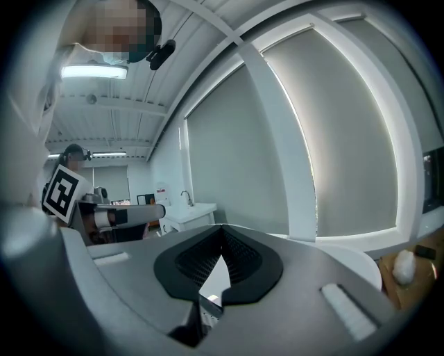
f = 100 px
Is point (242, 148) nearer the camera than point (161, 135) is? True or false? True
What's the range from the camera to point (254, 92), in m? 0.963 metres
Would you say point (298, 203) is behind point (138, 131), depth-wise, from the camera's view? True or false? False
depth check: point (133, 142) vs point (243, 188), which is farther Point (133, 142)
